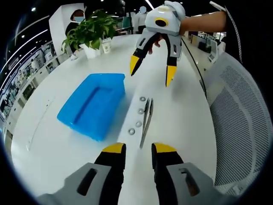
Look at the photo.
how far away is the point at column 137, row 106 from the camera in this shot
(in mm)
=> 217 millimetres.
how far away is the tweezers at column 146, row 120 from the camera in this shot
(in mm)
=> 190 millimetres.
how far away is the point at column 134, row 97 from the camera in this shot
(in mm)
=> 236 millimetres.
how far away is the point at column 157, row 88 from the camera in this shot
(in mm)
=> 255 millimetres.
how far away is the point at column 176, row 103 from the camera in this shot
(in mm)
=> 216 millimetres.
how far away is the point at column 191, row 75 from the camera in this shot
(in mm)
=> 299 millimetres.
